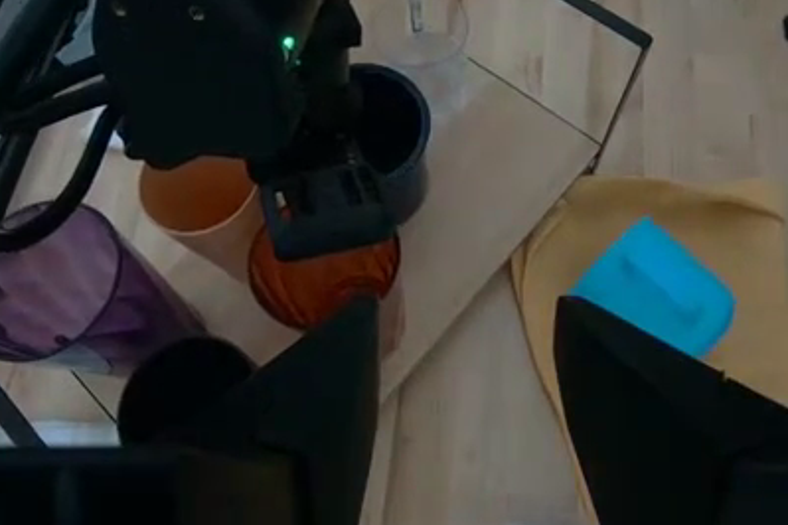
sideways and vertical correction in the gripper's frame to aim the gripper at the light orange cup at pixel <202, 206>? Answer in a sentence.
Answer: It's 0.161 meters to the left and 0.083 meters down in the gripper's frame.
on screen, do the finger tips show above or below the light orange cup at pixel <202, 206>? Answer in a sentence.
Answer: The finger tips appear below the light orange cup at pixel <202, 206> in the image.
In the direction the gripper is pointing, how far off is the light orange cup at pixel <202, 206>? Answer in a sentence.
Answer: It's 0.317 meters.
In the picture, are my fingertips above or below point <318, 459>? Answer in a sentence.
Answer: In the picture, the fingertips are above point <318, 459>.
